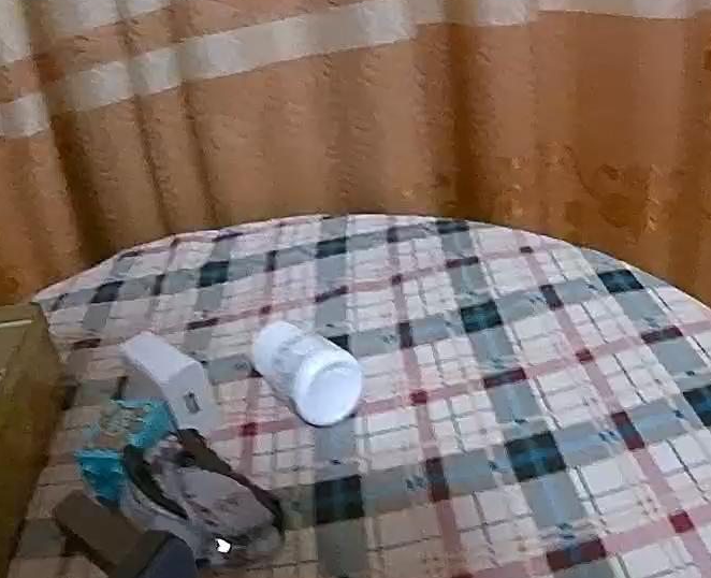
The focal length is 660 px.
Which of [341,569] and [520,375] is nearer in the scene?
[341,569]

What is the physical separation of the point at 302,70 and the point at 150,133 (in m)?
0.135

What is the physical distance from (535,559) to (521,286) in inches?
7.12

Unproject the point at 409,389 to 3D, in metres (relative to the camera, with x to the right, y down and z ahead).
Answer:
(0.025, 0.048, 0.310)

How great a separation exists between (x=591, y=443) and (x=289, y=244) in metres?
0.268

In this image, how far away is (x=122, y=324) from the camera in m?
0.416

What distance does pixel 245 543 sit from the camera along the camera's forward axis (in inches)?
8.98

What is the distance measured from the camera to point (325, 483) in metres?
0.266

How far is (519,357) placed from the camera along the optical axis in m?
0.311

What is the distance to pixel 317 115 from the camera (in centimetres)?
50.5

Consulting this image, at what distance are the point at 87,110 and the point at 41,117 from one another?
0.042m

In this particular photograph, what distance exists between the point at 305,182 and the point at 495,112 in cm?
16.3

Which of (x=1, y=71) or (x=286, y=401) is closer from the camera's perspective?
(x=286, y=401)

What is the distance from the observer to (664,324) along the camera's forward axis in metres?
0.302

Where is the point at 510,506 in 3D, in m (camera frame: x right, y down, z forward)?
(0.057, 0.082, 0.234)

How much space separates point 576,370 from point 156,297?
0.278 metres

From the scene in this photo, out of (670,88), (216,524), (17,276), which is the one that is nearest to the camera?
(216,524)

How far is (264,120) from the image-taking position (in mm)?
504

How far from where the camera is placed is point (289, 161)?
52.1 cm

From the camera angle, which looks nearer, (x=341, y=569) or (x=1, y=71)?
(x=341, y=569)

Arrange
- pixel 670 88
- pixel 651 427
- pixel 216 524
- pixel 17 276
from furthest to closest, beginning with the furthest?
pixel 17 276 > pixel 670 88 > pixel 651 427 > pixel 216 524

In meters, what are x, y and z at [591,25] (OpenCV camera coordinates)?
(0.202, -0.242, 0.535)

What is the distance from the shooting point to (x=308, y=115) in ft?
1.658
